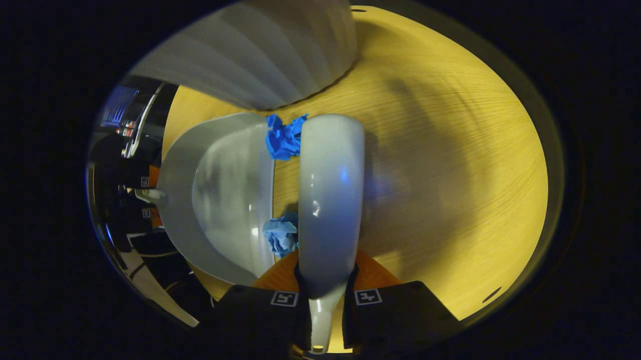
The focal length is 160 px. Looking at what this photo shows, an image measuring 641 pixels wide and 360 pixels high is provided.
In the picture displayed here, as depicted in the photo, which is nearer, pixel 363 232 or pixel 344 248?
pixel 344 248

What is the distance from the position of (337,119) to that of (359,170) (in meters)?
0.035

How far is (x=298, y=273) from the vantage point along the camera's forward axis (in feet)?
0.315

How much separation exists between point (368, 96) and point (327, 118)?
10.1 cm

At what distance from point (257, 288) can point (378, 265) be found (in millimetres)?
84

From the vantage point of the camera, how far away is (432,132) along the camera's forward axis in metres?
0.124

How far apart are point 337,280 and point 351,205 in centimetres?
5.9

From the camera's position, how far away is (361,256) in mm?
113

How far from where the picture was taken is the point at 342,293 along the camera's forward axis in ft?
0.298

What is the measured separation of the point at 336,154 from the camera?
0.275 ft

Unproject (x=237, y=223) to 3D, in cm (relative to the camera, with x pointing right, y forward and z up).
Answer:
(-11.4, 18.9, -6.0)

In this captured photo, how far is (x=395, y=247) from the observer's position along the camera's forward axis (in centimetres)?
12.9

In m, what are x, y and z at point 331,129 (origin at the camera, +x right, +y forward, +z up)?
(0.006, 0.084, 0.034)

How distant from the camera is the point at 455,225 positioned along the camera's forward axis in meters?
0.111

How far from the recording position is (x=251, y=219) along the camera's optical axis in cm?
18.1

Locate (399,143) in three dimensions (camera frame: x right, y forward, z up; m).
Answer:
(0.074, 0.134, 0.044)

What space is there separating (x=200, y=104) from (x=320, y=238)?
0.386 m

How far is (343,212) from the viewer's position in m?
0.086

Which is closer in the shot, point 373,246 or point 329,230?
point 329,230

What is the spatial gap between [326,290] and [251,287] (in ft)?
0.170

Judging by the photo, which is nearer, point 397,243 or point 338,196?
point 338,196
